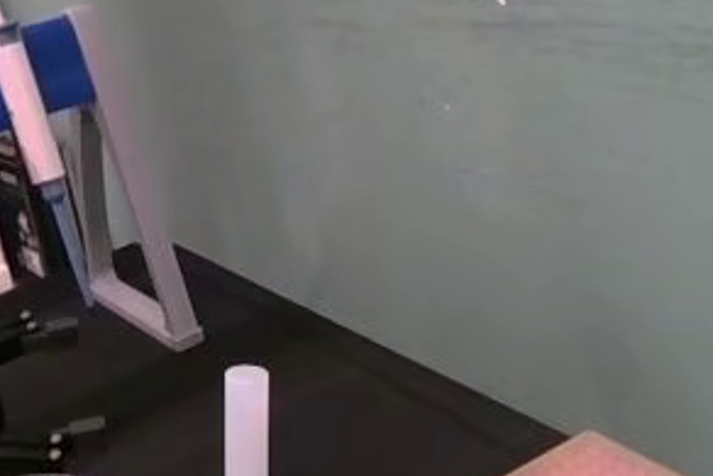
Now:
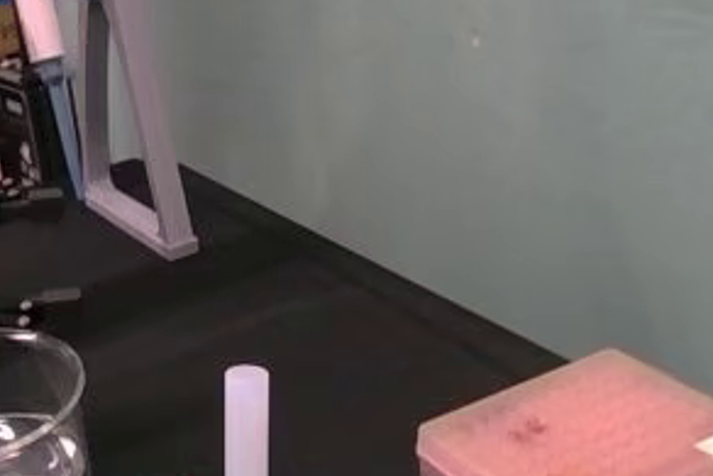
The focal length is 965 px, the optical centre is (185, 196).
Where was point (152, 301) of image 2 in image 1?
[165, 396]
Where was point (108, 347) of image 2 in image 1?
[130, 452]
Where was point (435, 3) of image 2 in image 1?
[405, 71]
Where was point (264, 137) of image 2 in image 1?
[254, 198]
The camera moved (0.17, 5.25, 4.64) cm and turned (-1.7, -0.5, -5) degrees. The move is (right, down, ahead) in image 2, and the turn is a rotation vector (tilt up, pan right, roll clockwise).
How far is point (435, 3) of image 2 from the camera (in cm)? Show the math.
Match in image 1: (405, 71)
Lens distortion: small
Corrected for the turn = (405, 71) rotated by (1.7, 0.5, 5) degrees = (426, 62)
Shift in y = 62 - 3 = 59 px
Pixels from centre = 62 - 196 = -134 px
Depth = (focal length × move down - pixels from centre × move ahead) / shift = (965 × 5.25 - (-134) × 4.64) / 59 = (5066.25 - (-621.76)) / 59 = 5688.01 / 59 = 96.4 cm
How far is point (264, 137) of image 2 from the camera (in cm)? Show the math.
Match in image 1: (254, 198)
Lens distortion: small
Corrected for the turn = (254, 198) rotated by (1.7, 0.5, 5) degrees = (263, 176)
Shift in y = 176 - 137 = 39 px
Pixels from centre = 176 - 196 = -20 px
Depth = (focal length × move down - pixels from centre × move ahead) / shift = (965 × 5.25 - (-20) × 4.64) / 39 = (5066.25 - (-92.8)) / 39 = 5159.05 / 39 = 132.3 cm
